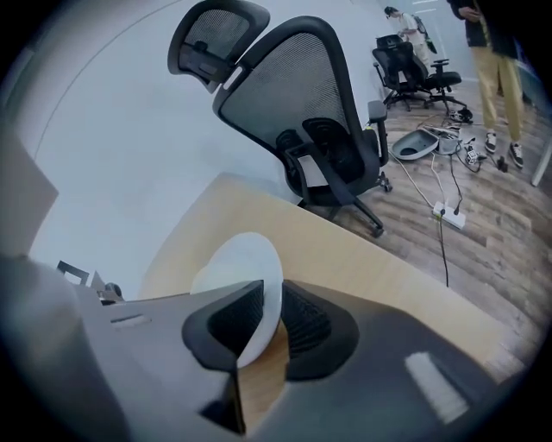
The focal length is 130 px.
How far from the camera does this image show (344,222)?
80.5cm

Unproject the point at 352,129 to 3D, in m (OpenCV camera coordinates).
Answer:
(0.232, -0.268, 0.312)

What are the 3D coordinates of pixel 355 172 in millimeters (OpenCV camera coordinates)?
(290, -169, 409)

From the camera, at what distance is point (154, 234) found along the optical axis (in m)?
0.70

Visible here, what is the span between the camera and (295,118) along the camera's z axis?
14.75 inches

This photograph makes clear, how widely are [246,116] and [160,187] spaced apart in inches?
25.94

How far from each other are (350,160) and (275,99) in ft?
1.05

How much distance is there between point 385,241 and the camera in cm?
60.7

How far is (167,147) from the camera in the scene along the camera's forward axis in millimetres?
569

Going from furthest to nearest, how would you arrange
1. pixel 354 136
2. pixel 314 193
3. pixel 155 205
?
pixel 155 205 → pixel 314 193 → pixel 354 136

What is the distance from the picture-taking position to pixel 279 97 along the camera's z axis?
12.31 inches

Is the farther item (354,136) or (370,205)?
(370,205)

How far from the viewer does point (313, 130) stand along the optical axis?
0.39 meters

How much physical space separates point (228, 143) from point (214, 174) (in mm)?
211

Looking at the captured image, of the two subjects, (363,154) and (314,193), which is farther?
(314,193)

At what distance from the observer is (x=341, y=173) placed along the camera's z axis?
1.470 feet

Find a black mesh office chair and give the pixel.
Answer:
[303, 111]

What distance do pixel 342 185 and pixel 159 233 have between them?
3.600ft
